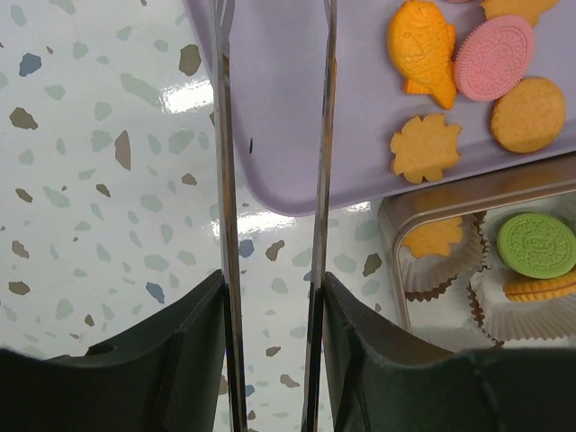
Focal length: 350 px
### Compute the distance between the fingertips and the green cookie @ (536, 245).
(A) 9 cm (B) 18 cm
(B) 18 cm

